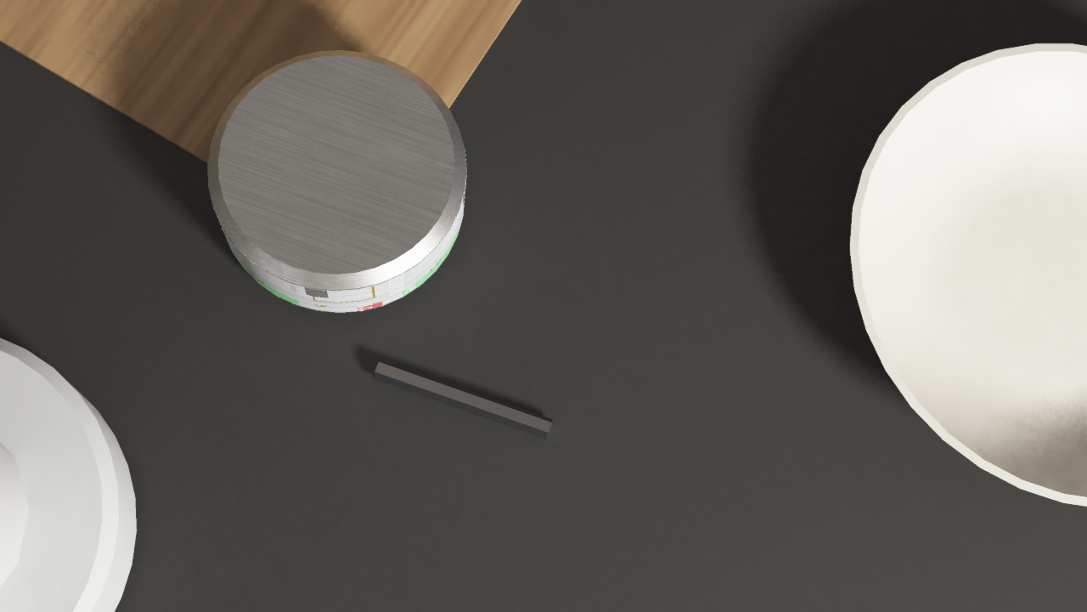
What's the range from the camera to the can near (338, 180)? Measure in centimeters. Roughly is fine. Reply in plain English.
The can near (338, 180) is at a depth of 45 centimetres.

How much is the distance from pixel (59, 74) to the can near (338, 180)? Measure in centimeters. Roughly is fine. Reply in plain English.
The 3D distance between pixel (59, 74) and the can near (338, 180) comes to 12 centimetres.

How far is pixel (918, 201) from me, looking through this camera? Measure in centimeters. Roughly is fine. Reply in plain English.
From the viewpoint of this photo, pixel (918, 201) is 49 centimetres away.

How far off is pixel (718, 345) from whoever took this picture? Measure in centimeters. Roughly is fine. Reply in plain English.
Measured from the camera, pixel (718, 345) is 48 centimetres away.

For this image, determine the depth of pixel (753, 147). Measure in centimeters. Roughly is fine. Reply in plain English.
The depth of pixel (753, 147) is 50 centimetres.

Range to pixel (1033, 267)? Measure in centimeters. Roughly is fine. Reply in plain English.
From the look of it, pixel (1033, 267) is 50 centimetres from the camera.

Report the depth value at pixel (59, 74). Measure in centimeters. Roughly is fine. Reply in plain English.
Pixel (59, 74) is at a depth of 49 centimetres.

